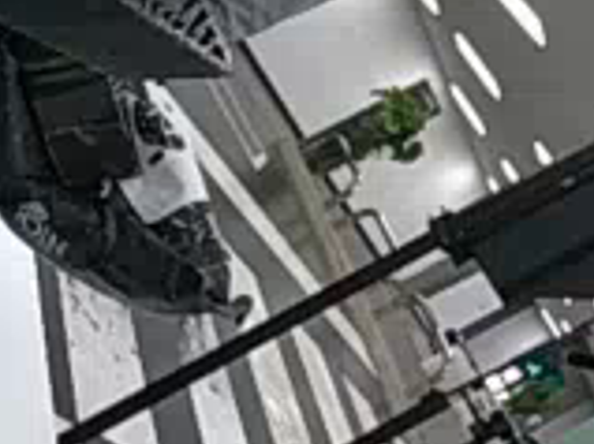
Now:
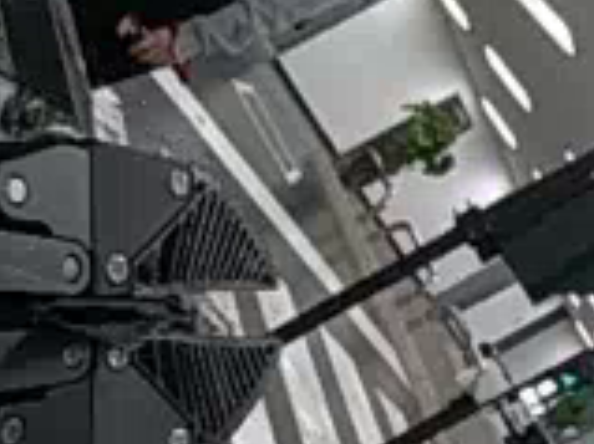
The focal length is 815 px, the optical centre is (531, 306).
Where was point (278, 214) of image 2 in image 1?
[242, 199]
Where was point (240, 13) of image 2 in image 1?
[217, 14]
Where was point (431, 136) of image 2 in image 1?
[399, 122]
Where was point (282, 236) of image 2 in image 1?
[246, 222]
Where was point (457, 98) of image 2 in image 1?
[426, 83]
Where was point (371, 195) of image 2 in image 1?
[338, 181]
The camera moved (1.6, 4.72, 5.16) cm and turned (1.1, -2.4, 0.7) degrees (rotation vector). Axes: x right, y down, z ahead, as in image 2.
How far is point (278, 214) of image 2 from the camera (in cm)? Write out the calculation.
In image 1: (242, 199)
Lens distortion: small
Without the rotation = (242, 199) rotated by (-1.1, 2.4, -0.7) degrees = (279, 220)
Disparity in y = 220 - 214 = 6 px, too small to triangulate
Estimated depth ≈ 633.4 cm
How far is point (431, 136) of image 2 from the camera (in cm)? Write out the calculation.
In image 1: (399, 122)
Lens distortion: small
Without the rotation = (399, 122) rotated by (-1.1, 2.4, -0.7) degrees = (432, 141)
Disparity in y = 141 - 136 = 5 px, too small to triangulate
Estimated depth ≈ 830.9 cm
